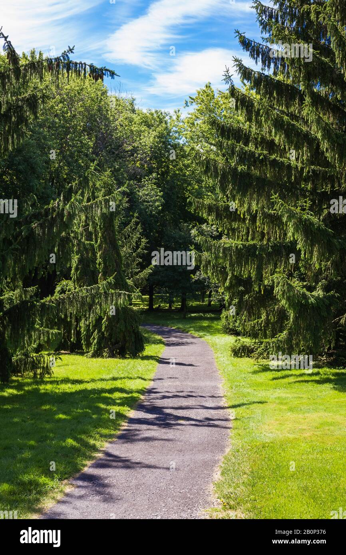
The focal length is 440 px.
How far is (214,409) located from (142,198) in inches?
1062

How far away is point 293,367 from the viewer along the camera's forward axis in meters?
15.6

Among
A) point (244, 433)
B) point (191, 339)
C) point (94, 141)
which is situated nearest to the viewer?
point (244, 433)

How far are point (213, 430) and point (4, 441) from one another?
4.11 m

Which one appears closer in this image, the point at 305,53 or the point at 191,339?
the point at 305,53

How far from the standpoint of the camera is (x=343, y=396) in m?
11.5

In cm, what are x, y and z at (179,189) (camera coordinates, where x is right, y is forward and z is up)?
(60, 4322, 854)

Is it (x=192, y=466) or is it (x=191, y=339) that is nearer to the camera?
(x=192, y=466)

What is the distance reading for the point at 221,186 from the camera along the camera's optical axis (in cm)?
1478

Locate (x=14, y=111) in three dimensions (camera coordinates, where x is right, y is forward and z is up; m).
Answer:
(-4.13, 11.57, 4.34)

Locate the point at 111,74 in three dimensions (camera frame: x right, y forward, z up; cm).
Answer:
(-162, 1169, 534)

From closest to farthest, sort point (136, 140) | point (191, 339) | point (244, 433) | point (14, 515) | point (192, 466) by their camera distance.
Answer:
1. point (14, 515)
2. point (192, 466)
3. point (244, 433)
4. point (191, 339)
5. point (136, 140)

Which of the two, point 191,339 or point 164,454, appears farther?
point 191,339

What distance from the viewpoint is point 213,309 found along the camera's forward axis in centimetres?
4612

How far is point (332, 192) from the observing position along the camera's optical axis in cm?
1469

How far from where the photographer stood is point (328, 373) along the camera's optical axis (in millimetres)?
14289

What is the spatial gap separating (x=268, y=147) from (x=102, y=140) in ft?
67.4

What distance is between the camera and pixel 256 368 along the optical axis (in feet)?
52.7

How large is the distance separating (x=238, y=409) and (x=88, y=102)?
27.2 m

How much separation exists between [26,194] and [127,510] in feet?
68.8

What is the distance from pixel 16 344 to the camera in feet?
38.1

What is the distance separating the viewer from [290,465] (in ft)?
22.9

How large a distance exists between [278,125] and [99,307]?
7734 millimetres
